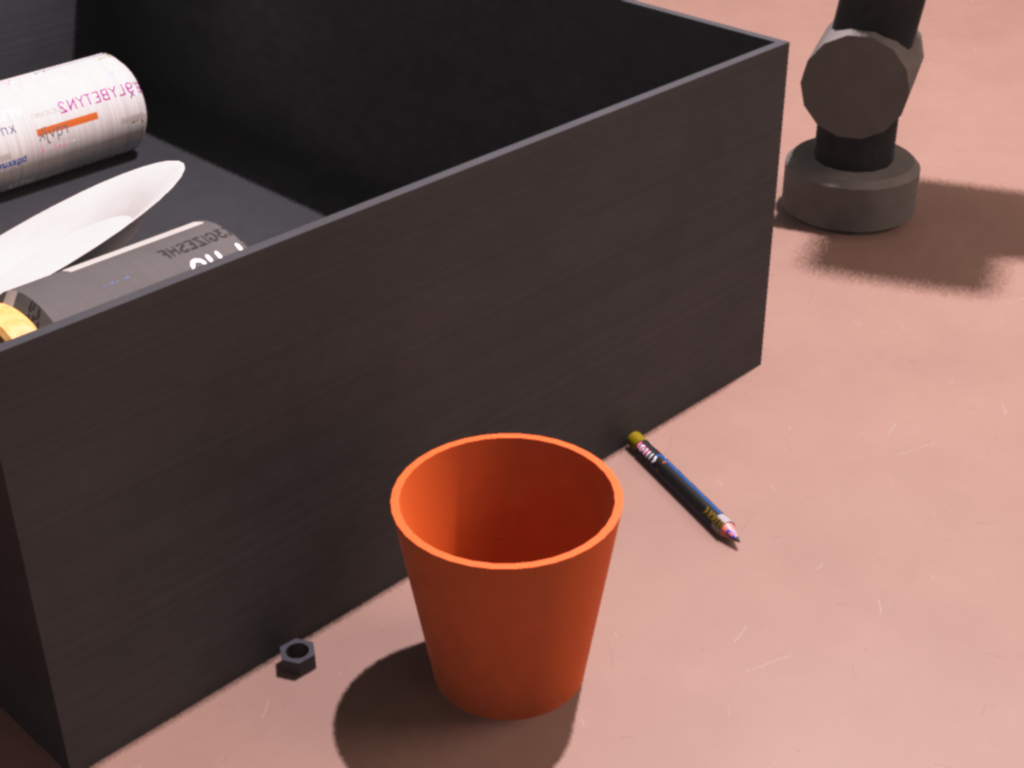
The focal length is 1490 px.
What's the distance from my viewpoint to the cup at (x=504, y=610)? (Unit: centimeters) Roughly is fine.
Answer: 51 centimeters
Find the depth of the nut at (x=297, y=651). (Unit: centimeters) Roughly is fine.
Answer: 58 centimeters
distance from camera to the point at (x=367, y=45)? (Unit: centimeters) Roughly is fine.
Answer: 89 centimeters
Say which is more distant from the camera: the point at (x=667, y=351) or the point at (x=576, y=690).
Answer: the point at (x=667, y=351)
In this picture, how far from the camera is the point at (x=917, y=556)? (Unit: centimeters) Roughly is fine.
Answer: 63 centimeters
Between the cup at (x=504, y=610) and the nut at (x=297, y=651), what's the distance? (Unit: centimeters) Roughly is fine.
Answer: 11 centimeters
